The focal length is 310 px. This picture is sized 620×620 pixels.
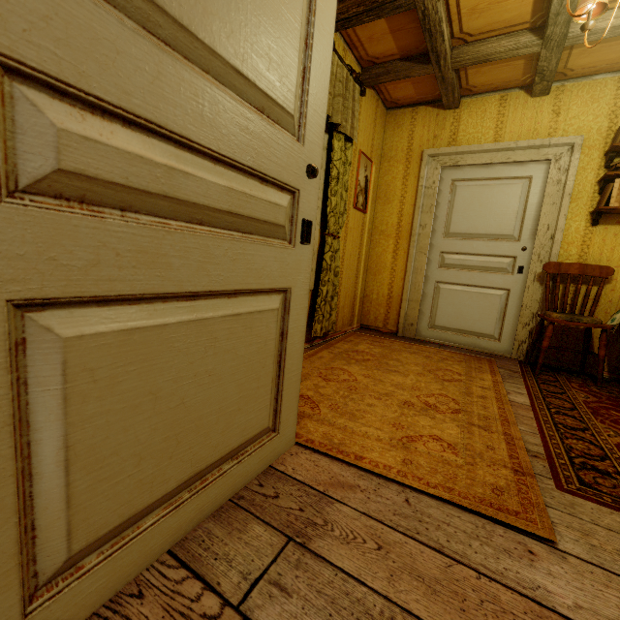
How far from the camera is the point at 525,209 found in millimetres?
3432

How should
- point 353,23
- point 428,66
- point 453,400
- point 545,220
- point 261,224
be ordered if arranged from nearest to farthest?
point 261,224
point 453,400
point 353,23
point 428,66
point 545,220

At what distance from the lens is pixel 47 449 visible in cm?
60

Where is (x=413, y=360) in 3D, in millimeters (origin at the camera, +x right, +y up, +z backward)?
(1008, -497, -3029)

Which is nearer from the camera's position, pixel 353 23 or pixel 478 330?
pixel 353 23

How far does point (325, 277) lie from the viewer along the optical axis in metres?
3.07

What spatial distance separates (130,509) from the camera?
0.76 m

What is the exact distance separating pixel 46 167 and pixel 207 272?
388mm

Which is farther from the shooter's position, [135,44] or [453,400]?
[453,400]

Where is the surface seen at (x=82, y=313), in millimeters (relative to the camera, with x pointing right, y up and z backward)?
(-450, -7, -615)

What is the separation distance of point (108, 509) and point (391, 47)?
3.87 metres

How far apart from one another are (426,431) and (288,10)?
1899 mm

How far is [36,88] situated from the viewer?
1.67ft

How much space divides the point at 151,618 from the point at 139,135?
1111 millimetres

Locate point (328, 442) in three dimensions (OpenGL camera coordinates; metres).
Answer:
(0.09, -0.65, -1.52)

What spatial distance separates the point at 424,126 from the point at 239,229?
3869mm

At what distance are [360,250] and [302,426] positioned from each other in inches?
113

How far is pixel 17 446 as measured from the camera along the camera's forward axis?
553mm

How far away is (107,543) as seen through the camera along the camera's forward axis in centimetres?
74

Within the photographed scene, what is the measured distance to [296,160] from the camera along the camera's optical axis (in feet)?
3.65

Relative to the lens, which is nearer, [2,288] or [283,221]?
[2,288]

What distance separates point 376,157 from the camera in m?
3.99

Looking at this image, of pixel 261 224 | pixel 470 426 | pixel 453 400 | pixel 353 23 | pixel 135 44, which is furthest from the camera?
pixel 353 23
